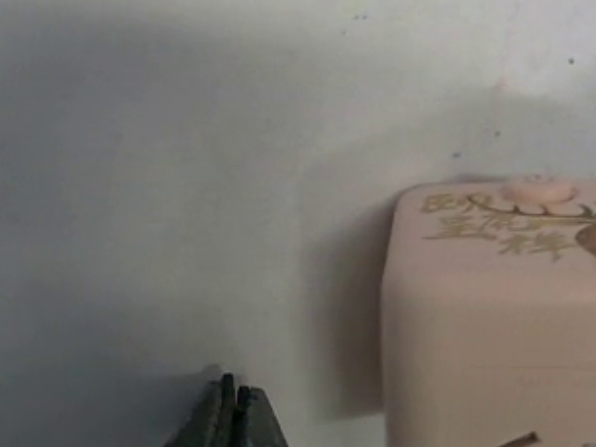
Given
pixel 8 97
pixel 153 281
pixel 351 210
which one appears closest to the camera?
pixel 8 97

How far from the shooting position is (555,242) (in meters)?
0.132

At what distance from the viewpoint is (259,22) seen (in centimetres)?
13.9

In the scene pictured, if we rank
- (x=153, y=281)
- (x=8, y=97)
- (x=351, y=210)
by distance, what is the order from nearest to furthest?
(x=8, y=97) < (x=153, y=281) < (x=351, y=210)

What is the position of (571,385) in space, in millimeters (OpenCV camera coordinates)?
(43, 26, 120)

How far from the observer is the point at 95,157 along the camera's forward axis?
0.126 meters

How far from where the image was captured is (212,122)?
0.451 ft

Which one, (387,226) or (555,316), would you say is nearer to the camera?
(555,316)

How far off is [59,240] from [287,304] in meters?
0.050

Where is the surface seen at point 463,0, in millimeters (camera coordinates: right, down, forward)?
(35, -46, 168)

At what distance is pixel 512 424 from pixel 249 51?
78 millimetres

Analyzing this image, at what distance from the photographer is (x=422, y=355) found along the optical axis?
123 millimetres

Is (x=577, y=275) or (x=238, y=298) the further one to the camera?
(x=238, y=298)

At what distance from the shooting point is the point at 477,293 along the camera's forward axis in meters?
0.120

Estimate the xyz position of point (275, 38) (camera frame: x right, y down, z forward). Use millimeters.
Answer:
(-4, -33, 142)

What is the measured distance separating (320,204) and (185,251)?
0.031 metres

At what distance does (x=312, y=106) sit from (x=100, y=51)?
0.142 feet

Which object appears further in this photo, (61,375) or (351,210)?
(351,210)

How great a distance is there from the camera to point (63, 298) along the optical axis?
127mm

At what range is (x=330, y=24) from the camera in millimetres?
148

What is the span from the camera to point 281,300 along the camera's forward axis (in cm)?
15.5

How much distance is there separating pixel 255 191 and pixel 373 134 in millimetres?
30
